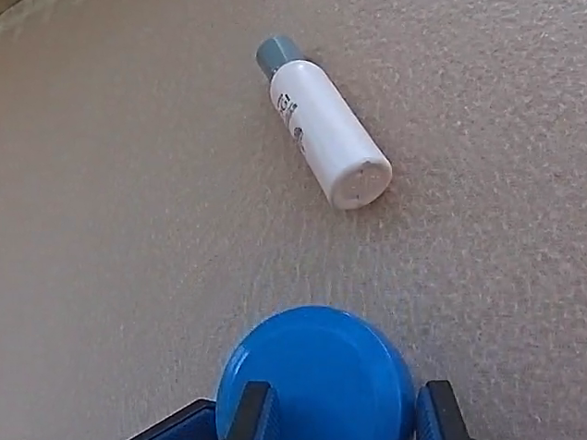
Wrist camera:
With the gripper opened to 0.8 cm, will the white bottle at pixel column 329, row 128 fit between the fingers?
no
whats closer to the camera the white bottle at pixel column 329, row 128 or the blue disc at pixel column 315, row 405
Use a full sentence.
Comparing how far the white bottle at pixel column 329, row 128 and the blue disc at pixel column 315, row 405 are from the camera, the nearer is the blue disc.
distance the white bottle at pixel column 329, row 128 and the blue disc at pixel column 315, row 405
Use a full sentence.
The estimated distance from the blue disc at pixel column 315, row 405 to the white bottle at pixel column 329, row 128 is 7.9 cm.
